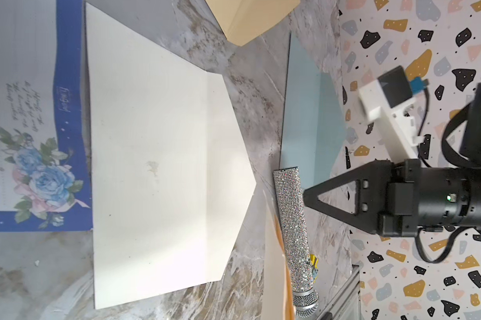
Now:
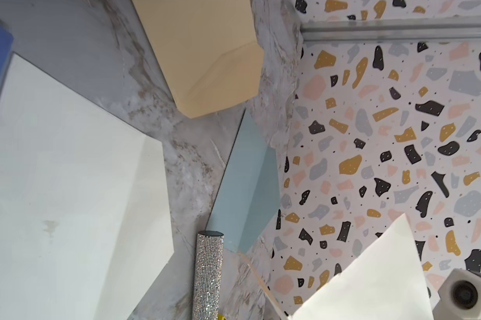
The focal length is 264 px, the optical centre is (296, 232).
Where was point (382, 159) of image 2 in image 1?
[459, 42]
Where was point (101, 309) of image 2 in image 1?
[210, 245]
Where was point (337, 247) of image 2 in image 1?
hidden
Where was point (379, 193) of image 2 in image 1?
[461, 86]
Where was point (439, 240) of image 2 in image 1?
out of view
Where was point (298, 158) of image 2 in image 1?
[355, 83]
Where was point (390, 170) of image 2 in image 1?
[472, 53]
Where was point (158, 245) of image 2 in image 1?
[241, 180]
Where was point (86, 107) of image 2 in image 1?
[151, 48]
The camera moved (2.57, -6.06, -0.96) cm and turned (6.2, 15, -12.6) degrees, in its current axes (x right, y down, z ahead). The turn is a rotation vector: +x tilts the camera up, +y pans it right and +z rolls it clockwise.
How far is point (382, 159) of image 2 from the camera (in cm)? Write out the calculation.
Match in image 1: (459, 42)
Lens distortion: small, but non-square pixels can throw off triangulation
Estimated depth ≈ 63.8 cm
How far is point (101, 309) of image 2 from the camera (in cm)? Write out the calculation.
Match in image 1: (210, 245)
Lens distortion: small, but non-square pixels can throw off triangulation
Estimated depth ≈ 27.7 cm
